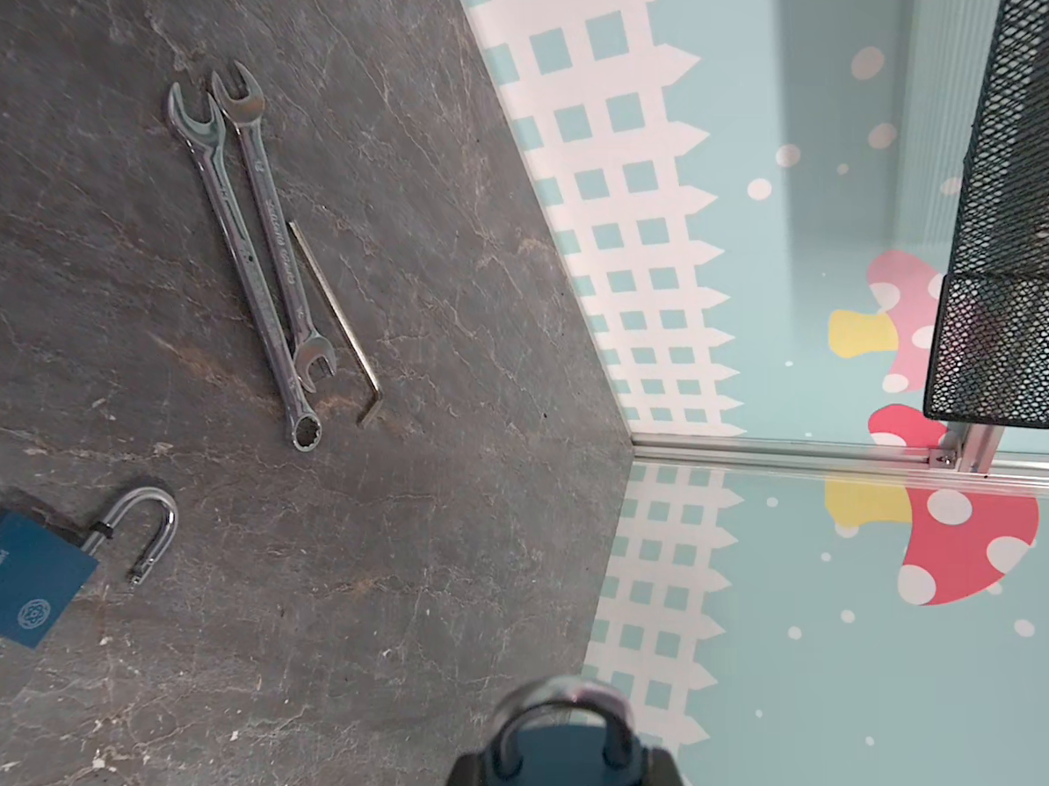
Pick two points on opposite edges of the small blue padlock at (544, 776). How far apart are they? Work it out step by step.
Physical size ≈ 2.3 cm
Edge pixels: (485, 780), (644, 770)
Size in the image = √((644 − 485)² + (780 − 770)²) = 159 px
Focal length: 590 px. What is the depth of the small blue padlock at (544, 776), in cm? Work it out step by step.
Depth = focal length × physical size ÷ size in the image = 590 × 2.3 ÷ 159 = 8.5 cm
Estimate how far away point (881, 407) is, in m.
0.727
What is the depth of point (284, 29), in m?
0.307
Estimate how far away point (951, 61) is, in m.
0.427
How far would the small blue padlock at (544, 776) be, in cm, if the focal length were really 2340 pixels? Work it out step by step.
Depth = focal length × physical size ÷ size in the image = 2340 × 2.3 ÷ 159 = 33.8 cm
